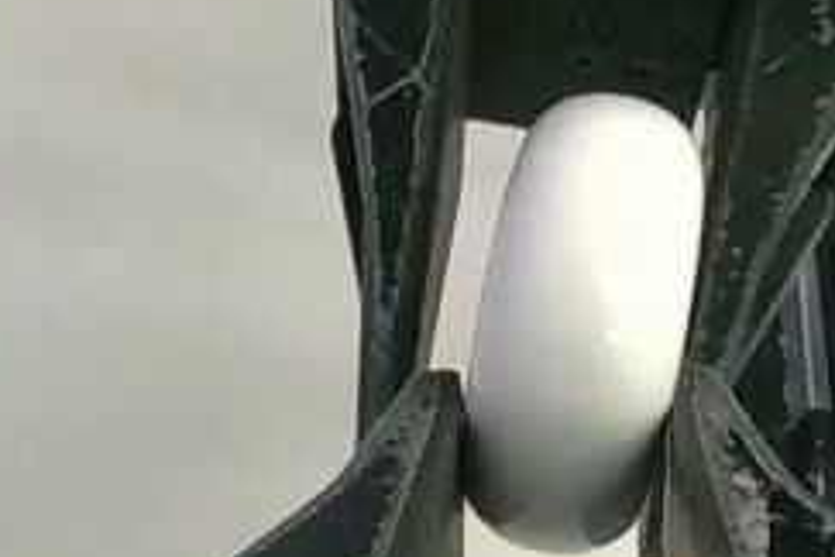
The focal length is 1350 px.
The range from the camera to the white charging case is 0.125 m.
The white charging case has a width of 0.020 m.
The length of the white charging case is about 0.046 m.
